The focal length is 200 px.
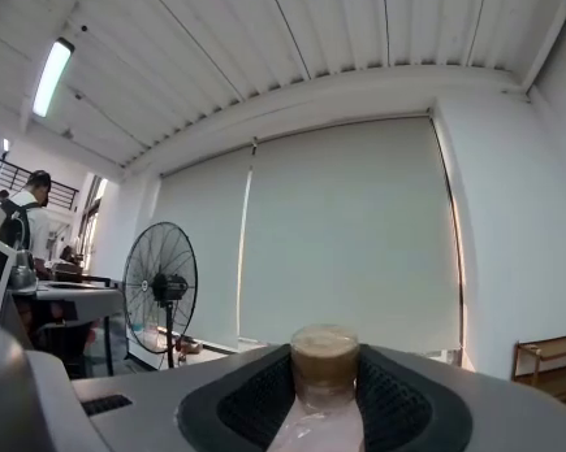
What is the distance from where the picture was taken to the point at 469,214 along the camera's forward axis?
0.885m

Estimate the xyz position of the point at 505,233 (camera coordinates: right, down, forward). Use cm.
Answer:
(133.9, 0.2, 73.1)

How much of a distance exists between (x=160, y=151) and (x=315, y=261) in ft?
8.531

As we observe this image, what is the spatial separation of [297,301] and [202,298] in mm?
1052

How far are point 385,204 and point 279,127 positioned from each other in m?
1.329

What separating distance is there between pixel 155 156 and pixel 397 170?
3010mm

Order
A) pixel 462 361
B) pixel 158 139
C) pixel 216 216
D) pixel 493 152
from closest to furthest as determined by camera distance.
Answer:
pixel 462 361 → pixel 493 152 → pixel 216 216 → pixel 158 139

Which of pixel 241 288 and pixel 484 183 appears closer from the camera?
pixel 484 183

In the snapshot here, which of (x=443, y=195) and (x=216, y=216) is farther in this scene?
(x=216, y=216)

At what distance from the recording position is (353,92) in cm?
148.6

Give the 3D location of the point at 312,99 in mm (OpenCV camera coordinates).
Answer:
(226, -1157, 1635)

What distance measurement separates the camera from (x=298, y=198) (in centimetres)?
168.1

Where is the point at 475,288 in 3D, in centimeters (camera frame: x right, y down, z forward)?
(112.1, 35.6, 77.2)

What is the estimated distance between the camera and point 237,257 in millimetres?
1813

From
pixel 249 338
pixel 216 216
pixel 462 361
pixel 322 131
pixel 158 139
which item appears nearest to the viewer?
pixel 462 361

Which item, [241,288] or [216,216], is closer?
[241,288]

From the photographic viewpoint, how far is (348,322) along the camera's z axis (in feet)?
4.012

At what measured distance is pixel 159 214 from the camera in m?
2.665

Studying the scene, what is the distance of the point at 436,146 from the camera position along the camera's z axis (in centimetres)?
126.4

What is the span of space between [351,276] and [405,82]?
65.38 inches

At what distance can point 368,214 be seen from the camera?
4.494ft

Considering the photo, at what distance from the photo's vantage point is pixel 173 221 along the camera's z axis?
8.015ft

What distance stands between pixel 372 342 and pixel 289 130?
2.044 metres
